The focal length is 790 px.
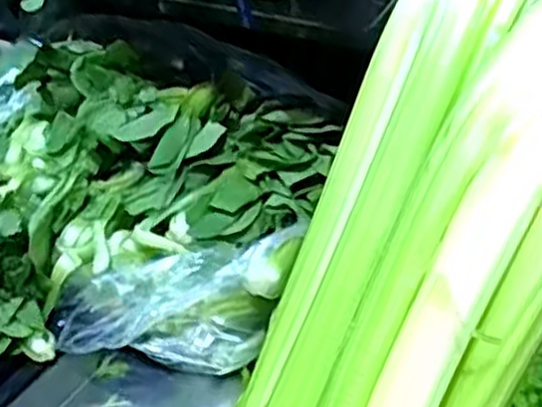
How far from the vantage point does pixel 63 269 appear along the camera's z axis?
0.903m

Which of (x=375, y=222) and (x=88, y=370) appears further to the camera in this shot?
(x=88, y=370)

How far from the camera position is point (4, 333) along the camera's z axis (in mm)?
886

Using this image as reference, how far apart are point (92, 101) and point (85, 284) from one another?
0.745 feet

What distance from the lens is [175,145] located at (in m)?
0.898

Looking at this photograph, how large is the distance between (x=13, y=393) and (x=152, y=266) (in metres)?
0.197

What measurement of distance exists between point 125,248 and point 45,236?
0.091 metres

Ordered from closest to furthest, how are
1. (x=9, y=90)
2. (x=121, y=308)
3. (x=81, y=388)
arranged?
(x=121, y=308) < (x=81, y=388) < (x=9, y=90)

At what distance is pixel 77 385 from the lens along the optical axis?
3.022 ft

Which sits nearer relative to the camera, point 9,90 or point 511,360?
point 511,360

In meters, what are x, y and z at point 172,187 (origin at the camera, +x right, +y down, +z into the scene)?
(-0.113, -0.018, 0.906)

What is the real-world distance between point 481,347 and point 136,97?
0.789 m

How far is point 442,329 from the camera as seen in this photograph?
0.614ft

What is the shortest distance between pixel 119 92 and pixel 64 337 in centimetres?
28.5

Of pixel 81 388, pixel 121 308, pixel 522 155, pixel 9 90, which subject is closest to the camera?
pixel 522 155

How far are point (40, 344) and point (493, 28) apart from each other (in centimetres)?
76.7

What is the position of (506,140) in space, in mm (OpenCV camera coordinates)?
(56, -15, 186)

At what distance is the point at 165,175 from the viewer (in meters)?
0.899

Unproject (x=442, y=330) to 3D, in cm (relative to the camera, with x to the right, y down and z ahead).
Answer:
(4.1, 3.0, 18.7)

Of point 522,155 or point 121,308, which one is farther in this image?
point 121,308

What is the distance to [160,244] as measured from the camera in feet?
2.983

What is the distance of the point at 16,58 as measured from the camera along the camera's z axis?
112.4 cm

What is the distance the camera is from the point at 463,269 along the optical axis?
0.614 feet
